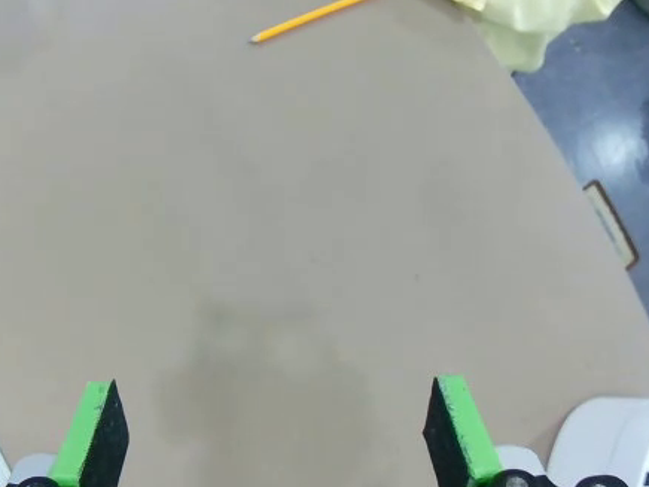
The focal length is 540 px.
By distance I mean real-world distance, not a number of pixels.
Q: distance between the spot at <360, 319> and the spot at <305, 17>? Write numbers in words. twenty-nine centimetres
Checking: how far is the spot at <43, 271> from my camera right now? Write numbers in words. forty-two centimetres
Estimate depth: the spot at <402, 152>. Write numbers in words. forty-nine centimetres
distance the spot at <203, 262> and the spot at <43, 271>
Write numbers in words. fourteen centimetres
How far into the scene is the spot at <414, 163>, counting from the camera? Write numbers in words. forty-nine centimetres
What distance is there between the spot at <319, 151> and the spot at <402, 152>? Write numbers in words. eight centimetres
